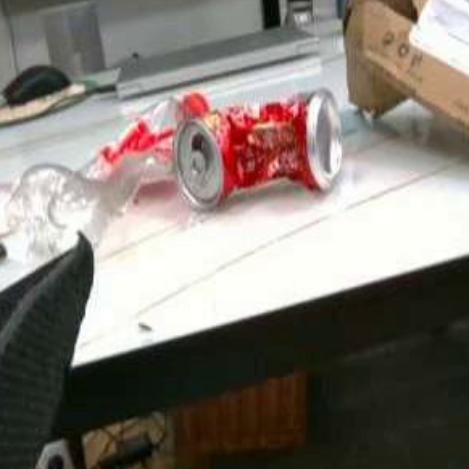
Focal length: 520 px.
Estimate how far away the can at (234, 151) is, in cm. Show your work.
Physical size ≈ 12.9 cm
Opposite edges: (175, 157), (340, 141)
Size in pixels = √((340 − 175)² + (157 − 141)²) = 166 px
Depth = focal length × physical size / size in pixels = 520 × 12.9 / 166 = 40.4 cm
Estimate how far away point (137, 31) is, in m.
2.545
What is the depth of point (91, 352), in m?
0.286
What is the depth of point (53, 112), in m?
0.777
